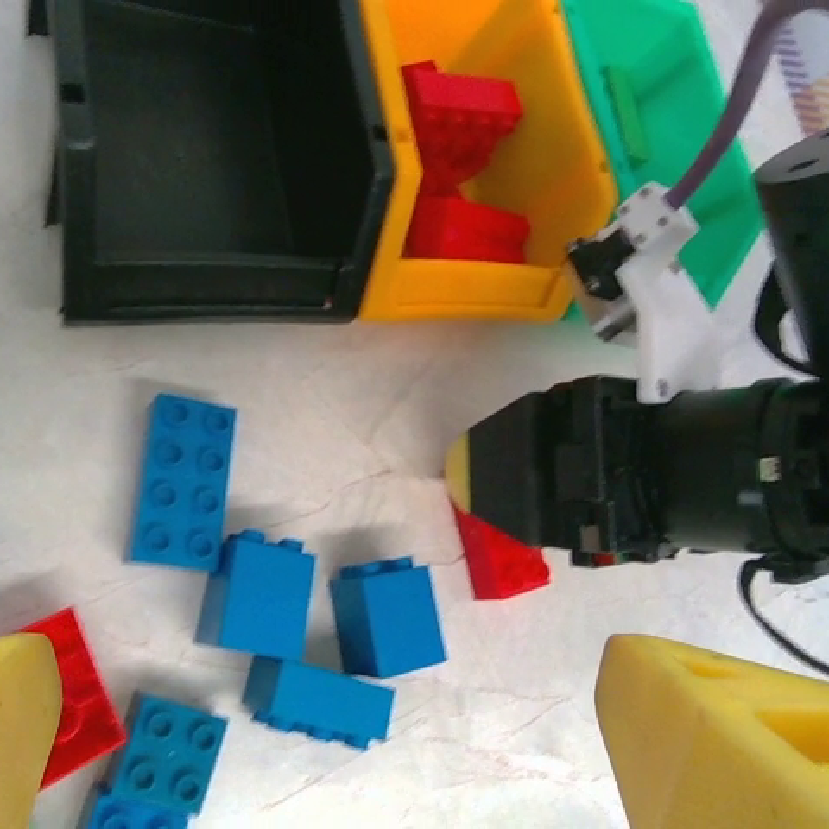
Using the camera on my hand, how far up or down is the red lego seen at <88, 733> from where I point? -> To line the gripper up with the red lego seen at <88, 733> in its own frame, it must move 11.4 cm down.
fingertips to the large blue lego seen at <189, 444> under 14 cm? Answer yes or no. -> No.
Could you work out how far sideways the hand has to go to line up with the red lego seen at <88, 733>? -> The side-to-side move that centers the gripper on the red lego seen at <88, 733> is 7.6 cm to the left.
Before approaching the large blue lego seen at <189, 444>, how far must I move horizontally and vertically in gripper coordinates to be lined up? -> The in-plane displacement from the gripper axis to the large blue lego seen at <189, 444> amounts to 5.1 cm to the left and 5.0 cm down.
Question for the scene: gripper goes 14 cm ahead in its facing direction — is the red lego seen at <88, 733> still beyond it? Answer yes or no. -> No.
